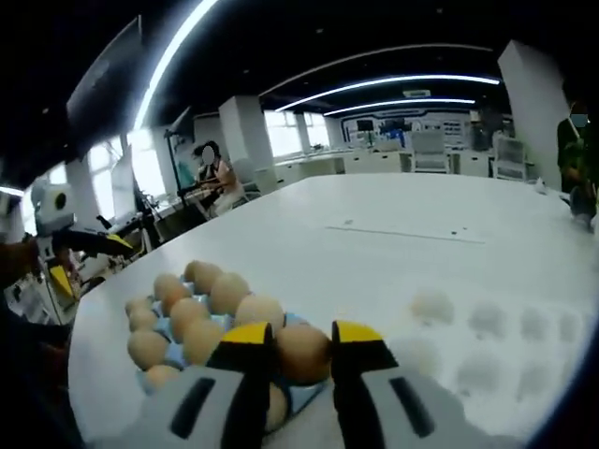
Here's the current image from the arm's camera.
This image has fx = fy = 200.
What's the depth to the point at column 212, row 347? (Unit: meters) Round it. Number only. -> 0.10
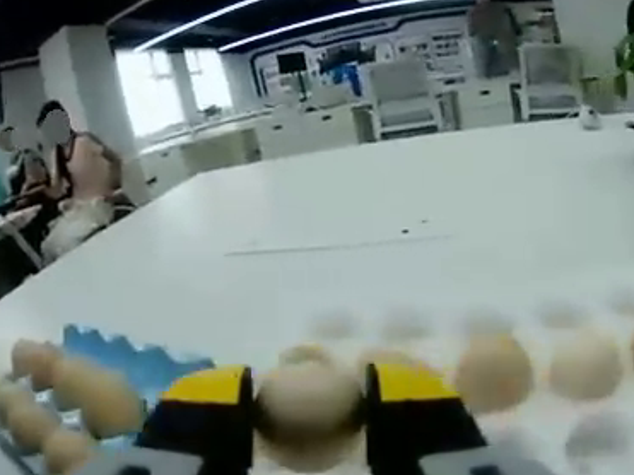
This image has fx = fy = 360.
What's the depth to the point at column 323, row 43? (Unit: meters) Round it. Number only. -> 5.96
